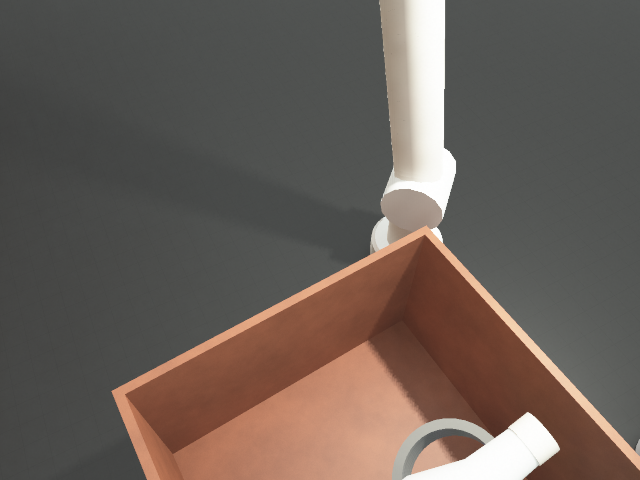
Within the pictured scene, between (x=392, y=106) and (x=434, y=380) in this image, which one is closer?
(x=392, y=106)

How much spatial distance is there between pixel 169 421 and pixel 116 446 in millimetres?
108

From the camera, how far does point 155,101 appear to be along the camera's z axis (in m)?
0.86

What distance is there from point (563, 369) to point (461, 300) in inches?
7.83

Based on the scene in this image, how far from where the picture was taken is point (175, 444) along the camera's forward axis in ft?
1.73

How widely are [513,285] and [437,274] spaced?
0.20m

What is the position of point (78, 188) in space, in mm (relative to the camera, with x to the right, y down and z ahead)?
(-335, -71, 752)

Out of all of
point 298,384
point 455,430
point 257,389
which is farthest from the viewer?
point 298,384

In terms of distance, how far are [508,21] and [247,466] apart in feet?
2.88

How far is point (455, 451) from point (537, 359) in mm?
171

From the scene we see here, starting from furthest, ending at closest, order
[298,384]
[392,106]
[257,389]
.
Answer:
[298,384] → [257,389] → [392,106]

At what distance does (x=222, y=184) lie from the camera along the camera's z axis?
757mm

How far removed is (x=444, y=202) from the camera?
556mm

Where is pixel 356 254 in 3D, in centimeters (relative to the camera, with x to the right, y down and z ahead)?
(4.6, 1.8, 68.8)

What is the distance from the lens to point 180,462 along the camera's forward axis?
537 millimetres

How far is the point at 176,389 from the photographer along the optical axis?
1.465 feet

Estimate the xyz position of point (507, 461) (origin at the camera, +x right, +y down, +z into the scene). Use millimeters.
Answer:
(122, 144, 354)

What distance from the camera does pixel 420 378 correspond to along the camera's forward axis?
58.9 centimetres

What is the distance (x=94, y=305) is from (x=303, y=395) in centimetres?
27.3

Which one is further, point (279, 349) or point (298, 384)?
point (298, 384)

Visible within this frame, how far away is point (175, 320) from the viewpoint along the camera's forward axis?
63.3 cm

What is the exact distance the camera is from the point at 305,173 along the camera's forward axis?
770 millimetres
